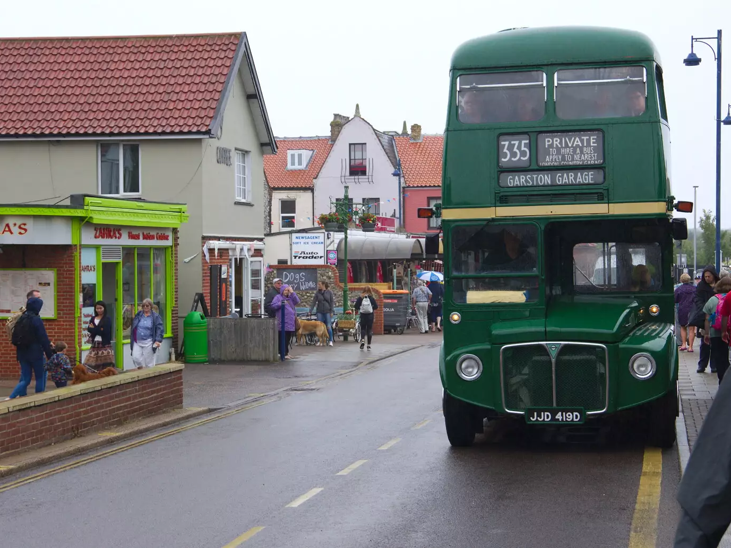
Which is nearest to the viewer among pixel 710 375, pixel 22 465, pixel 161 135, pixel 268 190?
pixel 22 465

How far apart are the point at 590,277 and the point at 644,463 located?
8.74ft

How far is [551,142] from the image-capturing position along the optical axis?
11757mm

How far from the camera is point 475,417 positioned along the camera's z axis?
12.0m

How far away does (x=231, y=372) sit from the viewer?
22.0 metres

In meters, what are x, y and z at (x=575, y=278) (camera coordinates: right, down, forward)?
(2.58, 0.06, 12.70)

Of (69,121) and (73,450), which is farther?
(69,121)

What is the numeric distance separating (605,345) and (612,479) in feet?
5.19

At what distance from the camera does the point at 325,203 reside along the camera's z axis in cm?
6460

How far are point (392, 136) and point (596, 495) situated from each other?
2416 inches

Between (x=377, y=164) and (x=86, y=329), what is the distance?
45.8 metres

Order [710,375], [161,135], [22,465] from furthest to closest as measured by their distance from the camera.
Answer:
[161,135]
[710,375]
[22,465]

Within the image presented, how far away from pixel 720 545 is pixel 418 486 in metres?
3.08

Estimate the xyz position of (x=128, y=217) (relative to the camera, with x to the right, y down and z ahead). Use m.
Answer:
(-4.98, -1.19, 21.65)

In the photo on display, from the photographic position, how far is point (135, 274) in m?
22.6

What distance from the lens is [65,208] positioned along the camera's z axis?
1997cm

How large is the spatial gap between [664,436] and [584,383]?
128cm

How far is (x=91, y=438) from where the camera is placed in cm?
1282

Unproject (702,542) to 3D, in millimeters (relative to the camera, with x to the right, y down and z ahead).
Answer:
(980, 781, 3018)

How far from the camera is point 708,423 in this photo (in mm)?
3083

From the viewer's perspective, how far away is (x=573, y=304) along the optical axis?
12.2 metres

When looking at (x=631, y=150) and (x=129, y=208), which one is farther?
(x=129, y=208)

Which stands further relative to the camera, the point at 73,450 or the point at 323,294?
the point at 323,294
